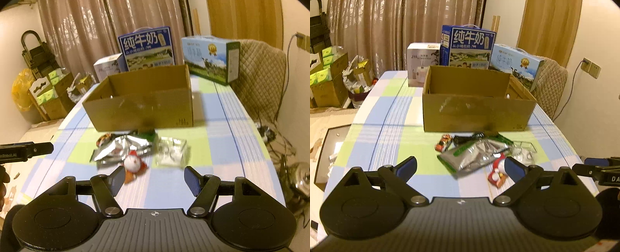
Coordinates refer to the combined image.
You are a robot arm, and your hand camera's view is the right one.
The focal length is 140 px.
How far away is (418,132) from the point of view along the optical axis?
1.365 feet

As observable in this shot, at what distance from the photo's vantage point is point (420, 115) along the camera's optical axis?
47.1 centimetres

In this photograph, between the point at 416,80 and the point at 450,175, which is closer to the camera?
the point at 450,175

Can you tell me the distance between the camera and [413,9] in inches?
41.56

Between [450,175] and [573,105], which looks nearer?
[450,175]

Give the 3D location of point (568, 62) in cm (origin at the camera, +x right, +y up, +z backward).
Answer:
(82.0, 49.0, -84.0)

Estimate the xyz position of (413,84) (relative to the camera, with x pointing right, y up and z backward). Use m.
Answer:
(-0.231, 0.185, -0.599)

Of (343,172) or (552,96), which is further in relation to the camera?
(552,96)

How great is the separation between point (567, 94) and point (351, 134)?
131.6 centimetres

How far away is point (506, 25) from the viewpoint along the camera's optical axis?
2.685ft

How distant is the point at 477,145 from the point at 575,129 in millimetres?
941

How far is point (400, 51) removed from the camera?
4.306ft

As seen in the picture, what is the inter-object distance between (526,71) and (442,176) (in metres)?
0.629

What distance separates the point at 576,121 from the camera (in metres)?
0.837

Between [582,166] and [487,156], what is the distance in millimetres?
229

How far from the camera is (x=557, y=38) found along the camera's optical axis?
0.711 m

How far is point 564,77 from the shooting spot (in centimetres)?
87.5
